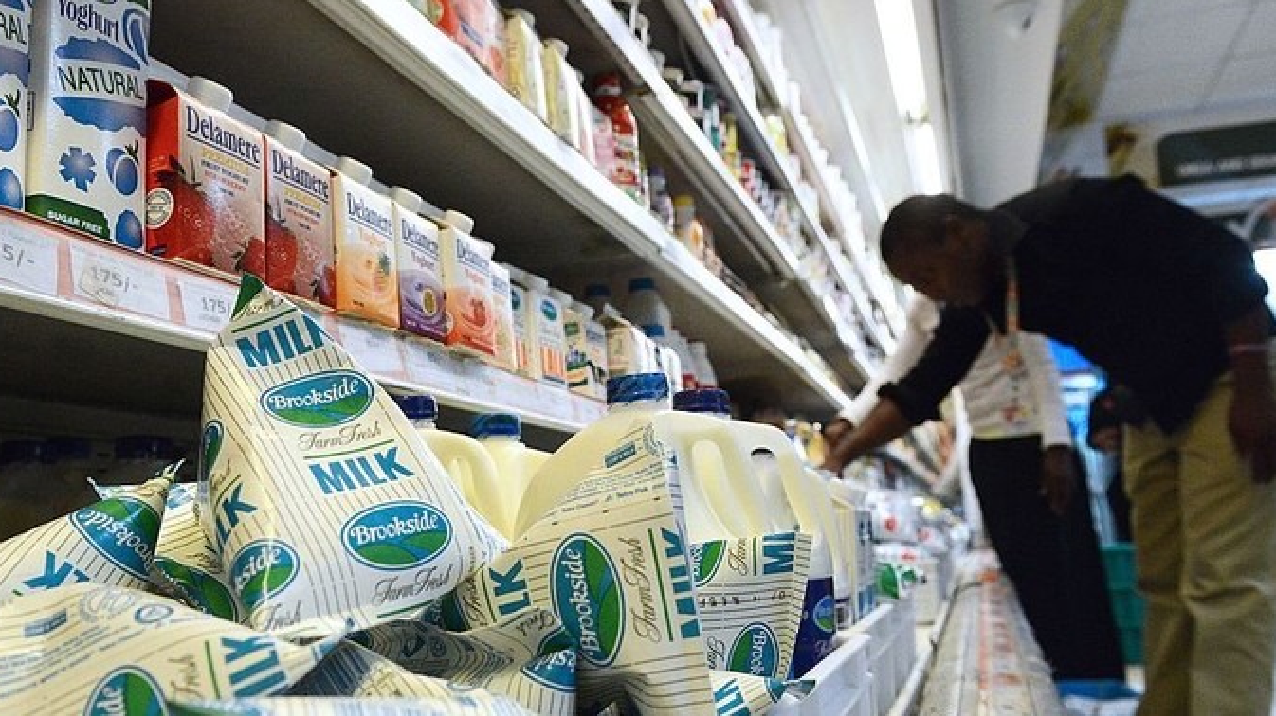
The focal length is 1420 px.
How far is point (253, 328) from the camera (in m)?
0.686
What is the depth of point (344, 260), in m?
1.036
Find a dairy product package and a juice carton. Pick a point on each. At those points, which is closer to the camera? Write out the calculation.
Dairy product package: at (323, 482), depth ≈ 64.8 cm
Juice carton: at (203, 180), depth ≈ 90.4 cm
Depths: 64.8 < 90.4
Closer: dairy product package
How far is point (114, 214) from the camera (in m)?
0.833
